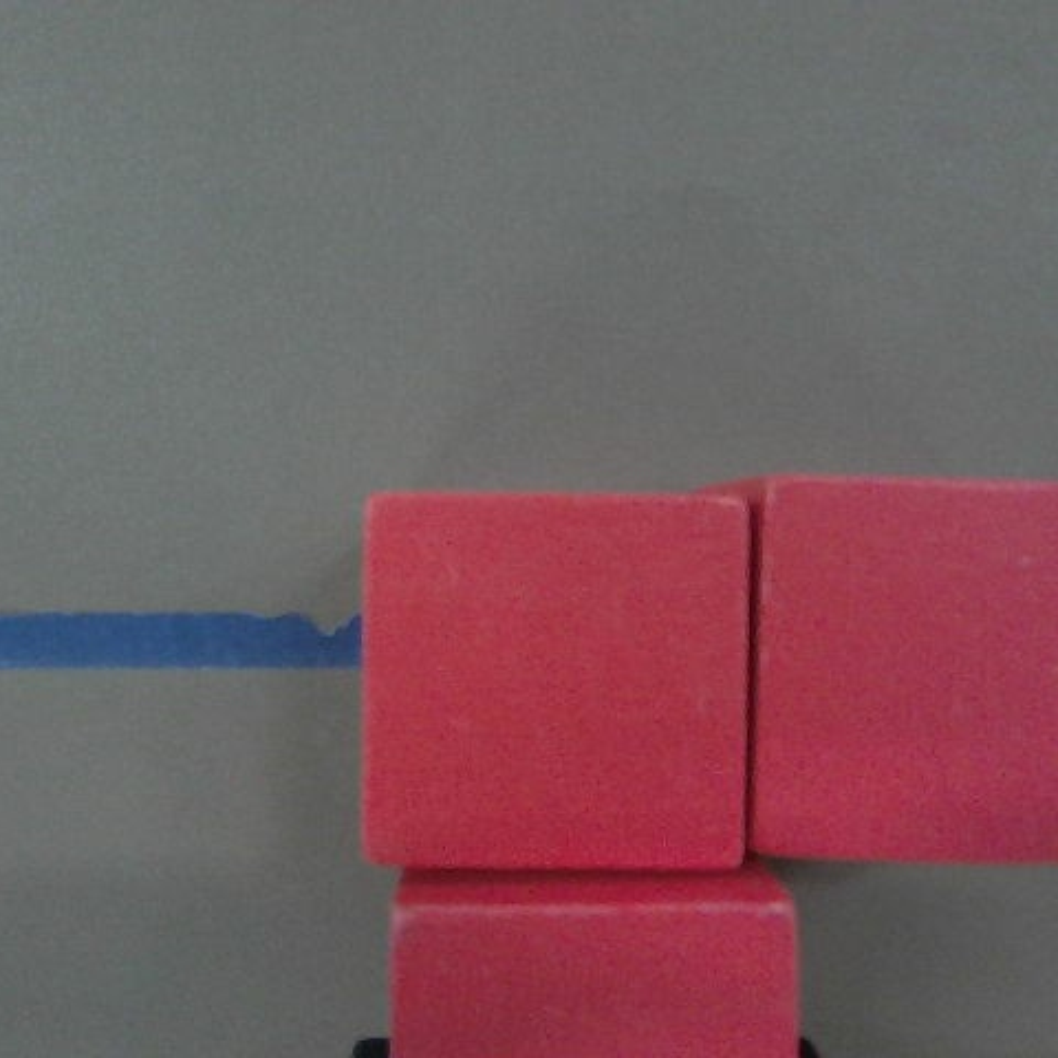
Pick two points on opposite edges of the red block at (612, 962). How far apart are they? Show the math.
Real size ≈ 5.1 cm
Opposite edges: (393, 962), (794, 962)
Size in the image = 794 − 393 = 401 px
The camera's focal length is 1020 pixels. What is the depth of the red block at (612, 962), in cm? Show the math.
Distance from the camera = focal length × real size / size in the image = 1020 × 5.1 / 401 = 13.0 cm
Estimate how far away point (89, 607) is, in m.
0.183
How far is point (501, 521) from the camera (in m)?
0.135
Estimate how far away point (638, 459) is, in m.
0.184
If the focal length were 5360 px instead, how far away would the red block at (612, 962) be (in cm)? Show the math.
Distance from the camera = focal length × real size / size in the image = 5360 × 5.1 / 401 = 68.2 cm
